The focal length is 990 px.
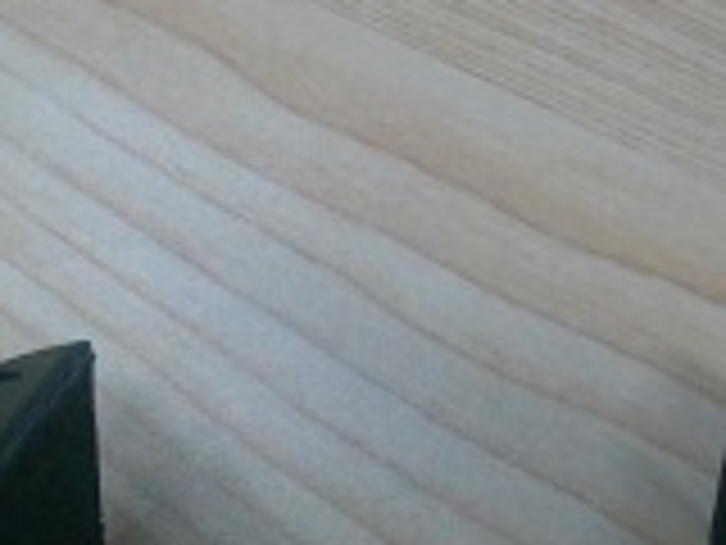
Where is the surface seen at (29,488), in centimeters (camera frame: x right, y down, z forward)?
(-2.6, 1.7, 7.4)

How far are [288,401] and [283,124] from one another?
43mm

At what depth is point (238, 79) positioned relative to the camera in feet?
0.47

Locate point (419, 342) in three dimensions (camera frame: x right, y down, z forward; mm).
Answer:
(7, 9, 119)

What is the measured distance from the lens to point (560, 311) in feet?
0.40

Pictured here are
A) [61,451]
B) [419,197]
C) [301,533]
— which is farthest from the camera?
[419,197]

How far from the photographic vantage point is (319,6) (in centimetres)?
15.1

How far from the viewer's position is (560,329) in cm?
12.0

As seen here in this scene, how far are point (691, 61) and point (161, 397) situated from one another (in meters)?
0.09

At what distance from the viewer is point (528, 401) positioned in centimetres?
11.5

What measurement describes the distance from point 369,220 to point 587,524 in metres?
0.05

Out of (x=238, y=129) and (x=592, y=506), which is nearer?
(x=592, y=506)

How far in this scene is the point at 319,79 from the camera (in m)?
0.14

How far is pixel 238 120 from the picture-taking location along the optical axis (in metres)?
0.14

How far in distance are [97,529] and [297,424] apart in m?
0.03

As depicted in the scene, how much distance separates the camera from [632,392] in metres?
0.12

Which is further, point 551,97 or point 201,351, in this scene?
point 551,97

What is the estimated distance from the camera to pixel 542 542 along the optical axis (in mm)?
105

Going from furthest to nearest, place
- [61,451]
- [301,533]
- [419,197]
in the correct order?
1. [419,197]
2. [301,533]
3. [61,451]

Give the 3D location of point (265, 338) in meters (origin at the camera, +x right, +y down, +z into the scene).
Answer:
(-0.012, 0.008, 0.119)

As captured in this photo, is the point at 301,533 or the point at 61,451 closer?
the point at 61,451

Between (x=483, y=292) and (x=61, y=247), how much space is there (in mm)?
54

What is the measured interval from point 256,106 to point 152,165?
17mm
